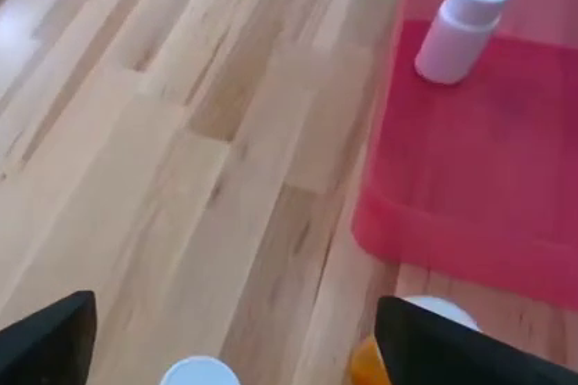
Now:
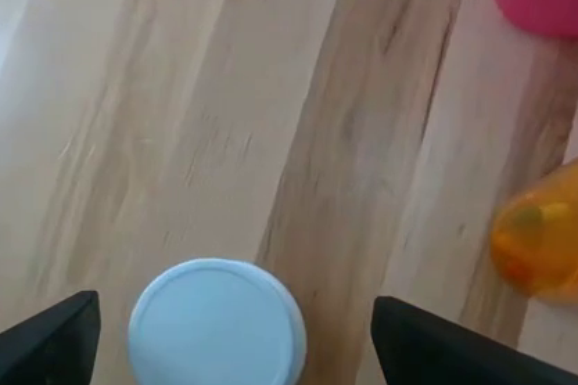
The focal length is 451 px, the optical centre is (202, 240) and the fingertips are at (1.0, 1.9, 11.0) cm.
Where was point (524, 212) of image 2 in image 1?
[368, 352]
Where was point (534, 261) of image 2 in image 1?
[372, 380]
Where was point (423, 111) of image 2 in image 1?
[315, 290]
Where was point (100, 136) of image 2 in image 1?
[118, 277]
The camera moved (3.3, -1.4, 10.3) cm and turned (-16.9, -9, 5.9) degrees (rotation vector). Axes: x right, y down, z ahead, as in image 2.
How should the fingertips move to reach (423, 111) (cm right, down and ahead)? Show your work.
Same point in image 1: (315, 290)
Lens distortion: small, but the parallax is too slight for a reliable depth
Estimated depth ≈ 16.3 cm
Right of the camera = (x - centre x) × depth / focal length = (423 - 202) × 16.3 / 451 = 8.0 cm
Down from the camera = (y - centre y) × depth / focal length = (111 - 240) × 16.3 / 451 = -4.7 cm
Offset = (right, down, depth) - fingertips = (8.0, -4.7, 16.3) - (1.0, 1.9, 11.0) = (7.0, -6.6, 5.3) cm
Would the fingertips close on that exact spot? no
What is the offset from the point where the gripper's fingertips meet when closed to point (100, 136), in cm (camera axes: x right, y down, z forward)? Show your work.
Same point in image 1: (118, 277)
Lens distortion: small
Without the rotation = (118, 277) rotated by (16.9, 9, -5.9) degrees = (187, 148)
Parallax in x = 187 - 100 = 87 px
Pixels from centre = 187 - 202 = -15 px
Depth = (focal length × move right - pixels from centre × move ahead) / parallax = (451 × 3.3 - (-15) × 10.3) / 87 = (1488.3 - (-154.5)) / 87 = 1642.8 / 87 = 18.9 cm
Right of the camera = (x - centre x) × depth / focal length = (100 - 202) × 18.9 / 451 = -4.3 cm
Down from the camera = (y - centre y) × depth / focal length = (136 - 240) × 18.9 / 451 = -4.4 cm
Offset = (right, down, depth) - fingertips = (-4.3, -4.4, 18.9) - (1.0, 1.9, 11.0) = (-5.3, -6.3, 7.9) cm
Would the fingertips close on that exact spot? no
